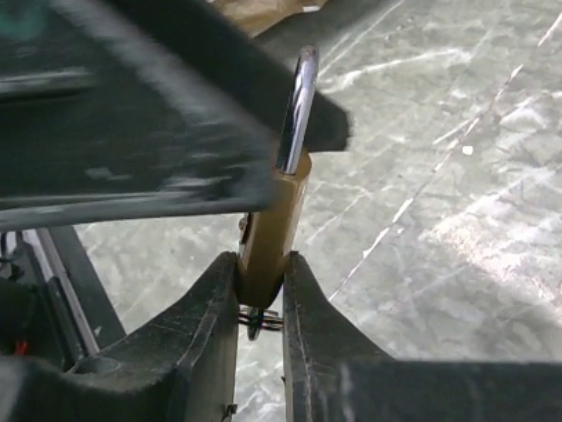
Tell me if pixel x=199, y=407 is farther away than pixel x=352, y=65. -> no
What distance separates pixel x=323, y=193 from pixel x=26, y=124? No need to be exact. Answer in a sentence. -> My estimate is 28cm.
distance pixel x=352, y=65 and pixel x=466, y=62
No need to be exact. Answer in a sentence. -> That's roughly 9cm.
Who is nearer to the camera, pixel x=479, y=179 or pixel x=26, y=124? Answer in a sentence. -> Pixel x=26, y=124 is nearer.
What's the z-distance of pixel x=10, y=268 from the camera? No need to be exact. Tell me briefly. -> 55cm.
What's the distance to pixel x=466, y=62 from the camera position? No need to be exact. Tell me briefly. -> Estimated at 34cm.
How far away from the viewer does pixel x=323, y=193 sit? No need to be exact. Answer in a sentence. -> It's roughly 37cm from the lens.
Find the distance between pixel x=10, y=268 and pixel x=479, y=179. No need to be exact. Answer in a sentence. -> My estimate is 47cm.
